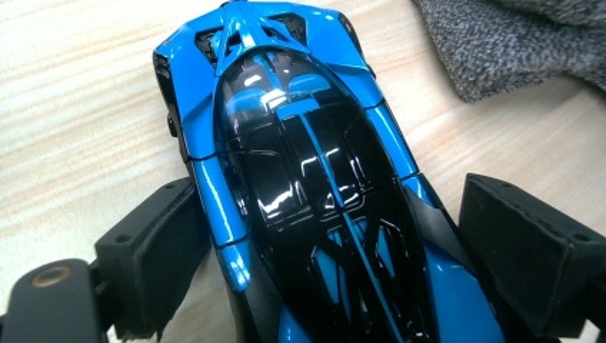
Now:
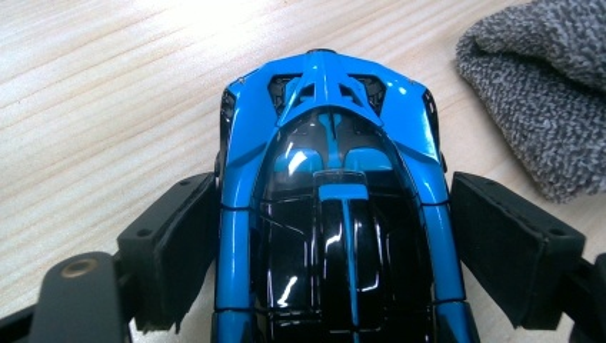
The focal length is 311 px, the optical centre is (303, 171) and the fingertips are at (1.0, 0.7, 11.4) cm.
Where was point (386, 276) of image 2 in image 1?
[345, 147]
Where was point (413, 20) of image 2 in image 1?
out of view
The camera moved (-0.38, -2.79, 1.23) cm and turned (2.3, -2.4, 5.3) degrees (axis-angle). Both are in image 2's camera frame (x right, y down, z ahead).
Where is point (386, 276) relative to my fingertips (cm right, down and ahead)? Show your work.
In image 1: (345, 147)
Lens distortion: small
Without the rotation = (345, 147) rotated by (-2.3, 2.4, -5.3) degrees = (356, 155)
Parallax in y = 155 - 276 = -121 px
Pixels from centre = 155 - 171 = -16 px
Depth = (focal length · move down - pixels from centre · move ahead) / parallax = (311 · (-2.79) - (-16) · 1.23) / (-121) = (-867.69 - (-19.68)) / (-121) = -848.01 / (-121) = 7.0 cm
Right of the camera = (x - centre x) · depth / focal length = (386 - 303) · 7.0 / 311 = 1.9 cm
Down from the camera = (y - centre y) · depth / focal length = (276 - 171) · 7.0 / 311 = 2.4 cm
Offset = (right, down, depth) - fingertips = (1.9, 2.4, 7.0) - (1.0, 0.7, 11.4) = (0.9, 1.7, -4.4) cm
Would closing now pinch that exact spot? maybe
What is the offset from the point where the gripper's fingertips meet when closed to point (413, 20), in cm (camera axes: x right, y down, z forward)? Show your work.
In image 1: out of view, so can't triangulate
Depth by eye ≈ 14.4 cm
Right of the camera ≈ 5.2 cm
Down from the camera ≈ -7.1 cm
Offset = (right, down, depth) - fingertips = (5.2, -7.1, 14.4) - (1.0, 0.7, 11.4) = (4.2, -7.8, 3.0) cm
Would closing now pinch that exact spot? no
